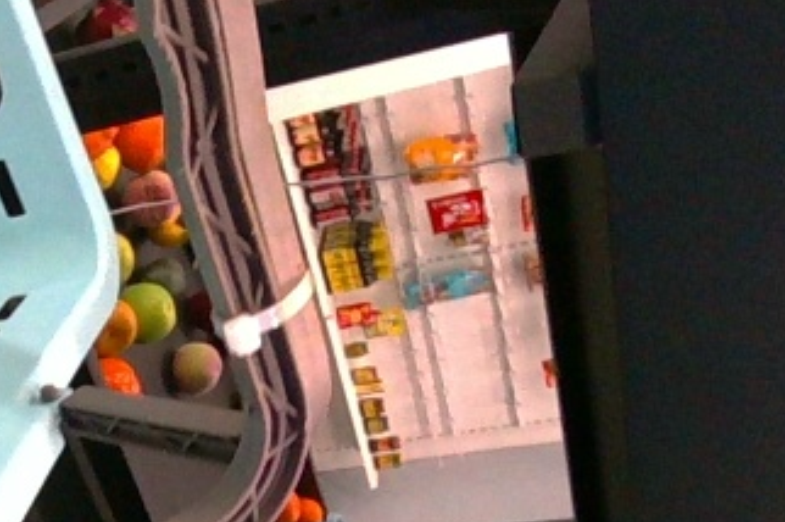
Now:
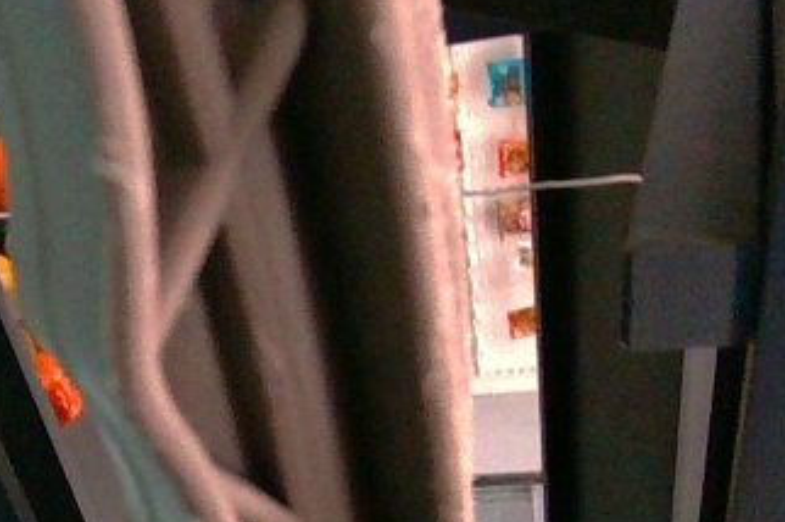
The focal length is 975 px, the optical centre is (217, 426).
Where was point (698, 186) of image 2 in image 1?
[564, 52]
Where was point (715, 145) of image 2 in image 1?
[581, 32]
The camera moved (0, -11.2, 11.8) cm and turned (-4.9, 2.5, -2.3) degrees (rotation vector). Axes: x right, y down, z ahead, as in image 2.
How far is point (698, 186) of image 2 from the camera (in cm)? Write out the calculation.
In image 1: (564, 52)
Lens distortion: small
Corrected for the turn = (564, 52) rotated by (4.9, -2.5, 2.3) degrees = (545, -27)
Shift in y = -27 - 186 = -213 px
Pixels from centre = -27 - 426 = -453 px
Depth = (focal length * move down - pixels from centre * move ahead) / shift = (975 * (-11.2) - (-453) * 11.8) / (-213) = (-10920 - (-5345.4)) / (-213) = -5574.6 / (-213) = 26.2 cm
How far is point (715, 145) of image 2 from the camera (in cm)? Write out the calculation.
In image 1: (581, 32)
Lens distortion: small
Corrected for the turn = (581, 32) rotated by (4.9, -2.5, 2.3) degrees = (564, -47)
Shift in y = -47 - 145 = -192 px
Pixels from centre = -47 - 426 = -473 px
Depth = (focal length * move down - pixels from centre * move ahead) / shift = (975 * (-11.2) - (-473) * 11.8) / (-192) = (-10920 - (-5581.4)) / (-192) = -5338.6 / (-192) = 27.8 cm
